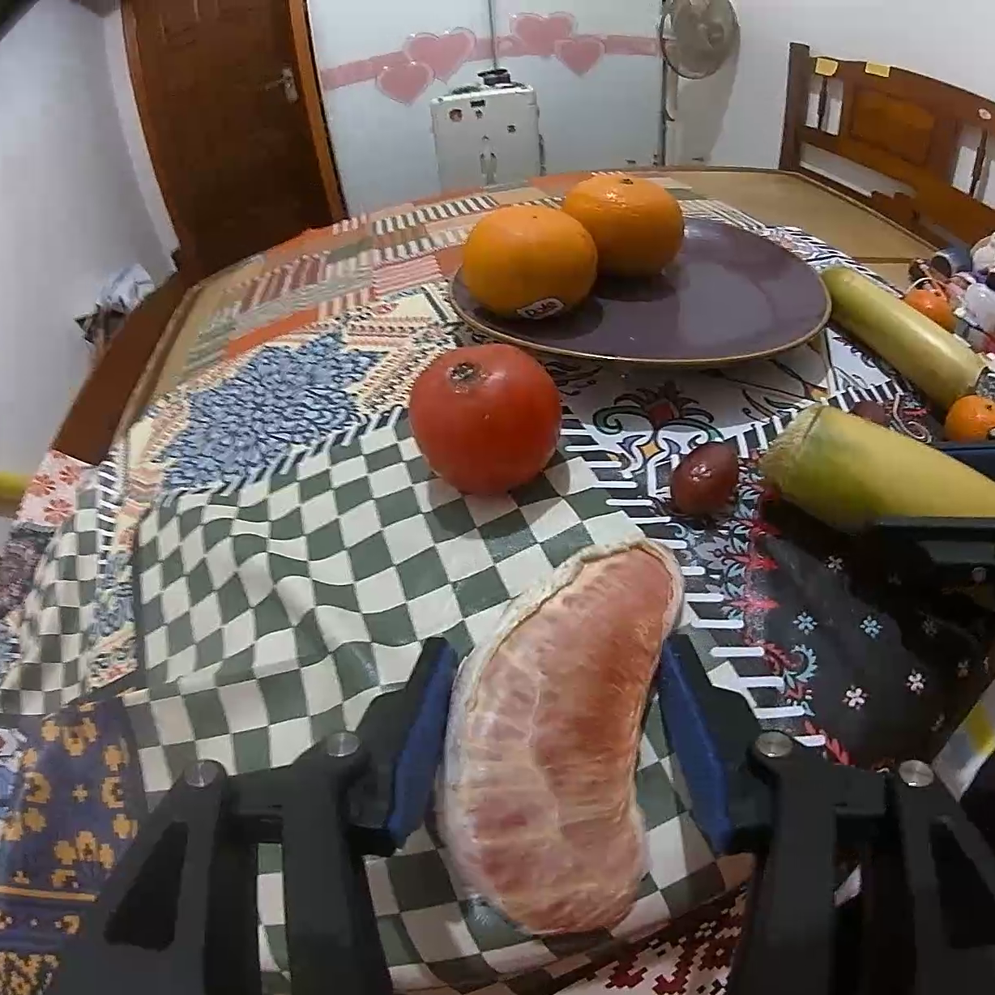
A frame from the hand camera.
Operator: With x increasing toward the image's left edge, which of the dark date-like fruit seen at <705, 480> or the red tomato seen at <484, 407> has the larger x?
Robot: the red tomato
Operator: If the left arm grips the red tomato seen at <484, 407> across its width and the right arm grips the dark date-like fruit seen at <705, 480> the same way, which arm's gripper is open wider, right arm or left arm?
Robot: left arm
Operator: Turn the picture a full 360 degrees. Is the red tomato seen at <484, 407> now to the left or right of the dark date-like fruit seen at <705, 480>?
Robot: left
